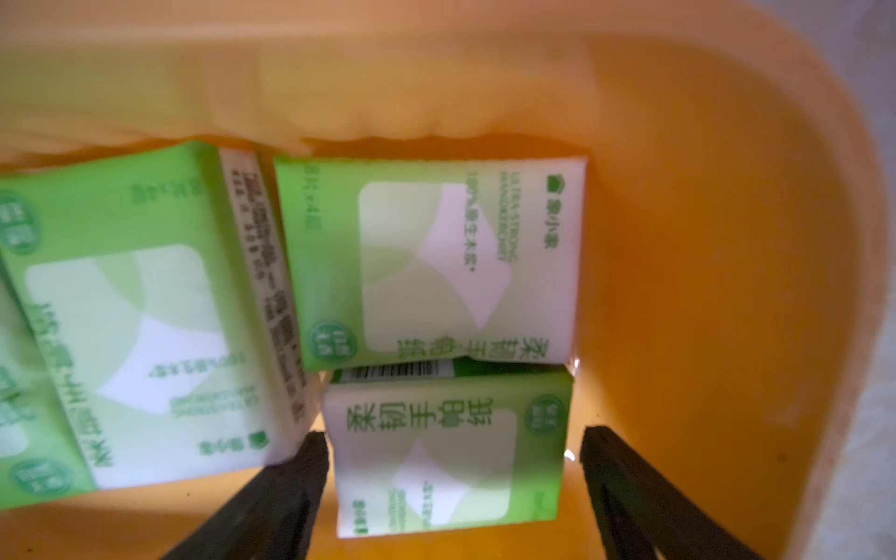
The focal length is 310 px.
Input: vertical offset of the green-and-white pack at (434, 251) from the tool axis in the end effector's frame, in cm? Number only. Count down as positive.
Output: -5.8
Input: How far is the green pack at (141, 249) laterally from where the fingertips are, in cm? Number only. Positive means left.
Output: 6.7
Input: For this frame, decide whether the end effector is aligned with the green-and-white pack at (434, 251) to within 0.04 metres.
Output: No.
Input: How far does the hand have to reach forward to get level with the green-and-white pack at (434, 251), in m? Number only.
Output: 0.011
